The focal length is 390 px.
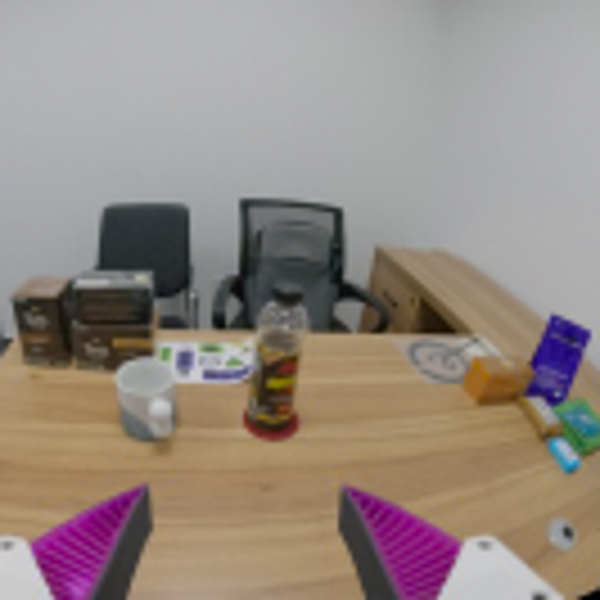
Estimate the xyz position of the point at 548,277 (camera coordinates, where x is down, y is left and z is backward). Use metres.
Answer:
(-0.114, -0.948, -1.273)

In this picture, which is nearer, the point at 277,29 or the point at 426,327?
the point at 426,327

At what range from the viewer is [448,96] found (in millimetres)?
1752

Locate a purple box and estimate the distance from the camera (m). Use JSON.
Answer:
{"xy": [561, 354], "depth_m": 0.746}

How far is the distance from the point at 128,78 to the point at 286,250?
3.504 feet

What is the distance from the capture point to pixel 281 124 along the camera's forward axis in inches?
67.14

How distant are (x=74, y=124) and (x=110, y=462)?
1610mm

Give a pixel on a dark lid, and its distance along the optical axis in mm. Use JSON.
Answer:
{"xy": [286, 290], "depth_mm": 505}

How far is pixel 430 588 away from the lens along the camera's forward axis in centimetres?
7.5

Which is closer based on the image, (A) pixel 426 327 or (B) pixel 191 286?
(A) pixel 426 327

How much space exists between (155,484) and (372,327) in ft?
4.607

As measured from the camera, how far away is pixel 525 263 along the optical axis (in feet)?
4.581

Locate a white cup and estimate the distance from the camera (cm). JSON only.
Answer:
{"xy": [146, 399], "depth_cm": 48.6}

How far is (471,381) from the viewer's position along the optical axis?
2.476 ft

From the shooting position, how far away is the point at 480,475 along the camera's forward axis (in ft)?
1.801

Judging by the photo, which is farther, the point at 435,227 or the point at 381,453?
the point at 435,227

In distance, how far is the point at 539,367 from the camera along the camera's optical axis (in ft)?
2.515

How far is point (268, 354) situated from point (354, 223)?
62.70 inches

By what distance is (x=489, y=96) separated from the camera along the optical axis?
146.1 centimetres

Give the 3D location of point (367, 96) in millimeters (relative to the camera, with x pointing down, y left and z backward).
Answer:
(-1002, -356, -1735)
